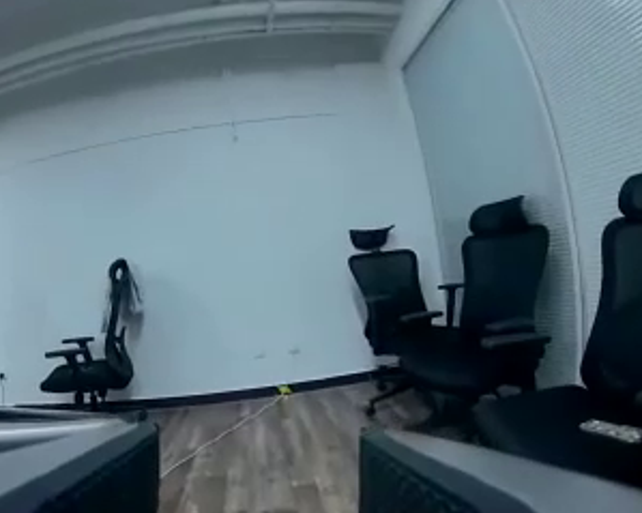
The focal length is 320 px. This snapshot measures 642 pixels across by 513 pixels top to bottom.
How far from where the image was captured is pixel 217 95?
226.6 centimetres

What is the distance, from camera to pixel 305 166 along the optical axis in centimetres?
235.4

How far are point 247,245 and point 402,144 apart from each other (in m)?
1.418

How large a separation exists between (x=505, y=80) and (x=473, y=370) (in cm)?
132.7

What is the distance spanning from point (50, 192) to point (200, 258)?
134.8 centimetres

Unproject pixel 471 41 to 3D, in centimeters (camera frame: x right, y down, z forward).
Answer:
(84.0, -113.9, 154.3)

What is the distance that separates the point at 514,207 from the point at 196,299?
1973mm

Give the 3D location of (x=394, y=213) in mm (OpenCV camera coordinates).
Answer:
(550, -322, 2443)

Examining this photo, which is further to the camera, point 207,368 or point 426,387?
point 207,368

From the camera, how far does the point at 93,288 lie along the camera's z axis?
1970mm

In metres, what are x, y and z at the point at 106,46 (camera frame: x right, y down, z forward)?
(-1.409, -1.503, 1.707)

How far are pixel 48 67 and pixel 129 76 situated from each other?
647 millimetres

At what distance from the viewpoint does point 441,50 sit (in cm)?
180.5

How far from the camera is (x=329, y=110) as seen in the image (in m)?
2.421

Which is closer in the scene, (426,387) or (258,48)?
(426,387)

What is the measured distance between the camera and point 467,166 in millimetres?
1849

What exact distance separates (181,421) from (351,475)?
1.177 metres

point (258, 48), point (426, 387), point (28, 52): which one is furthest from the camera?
point (258, 48)

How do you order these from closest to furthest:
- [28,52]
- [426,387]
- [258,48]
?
[426,387], [28,52], [258,48]

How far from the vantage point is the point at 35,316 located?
1.844m

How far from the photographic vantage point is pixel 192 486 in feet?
3.736

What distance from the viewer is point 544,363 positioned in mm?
1379
